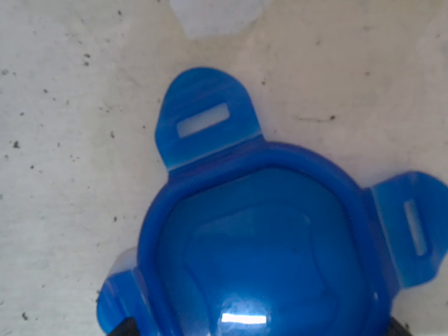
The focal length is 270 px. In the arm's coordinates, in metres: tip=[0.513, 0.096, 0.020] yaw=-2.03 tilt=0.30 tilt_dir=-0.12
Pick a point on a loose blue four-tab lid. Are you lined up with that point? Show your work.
Loose blue four-tab lid: at (261, 268)
Spot straight below the gripper: (257, 327)
Offset right in the image ≈ 0.001 m
Offset up in the image ≈ 0.024 m
Image right, in the arm's axes = (cos(yaw), sin(yaw)) = (cos(-2.03), sin(-2.03)) = (-0.443, -0.896)
Image up, in the arm's axes = (-sin(yaw), cos(yaw)) = (0.896, -0.443)
Move = offset right × image right + offset up × image up = 0.001 × (-0.443, -0.896) + 0.024 × (0.896, -0.443) = (0.021, -0.012) m
Goal = tip + move = (0.513, 0.096) + (0.021, -0.012) = (0.534, 0.084) m
Length of the move = √(0.021² + (-0.012)²) = 0.024 m
Lined up (within 0.02 m)? 0.024 ≥ 0.02, so no
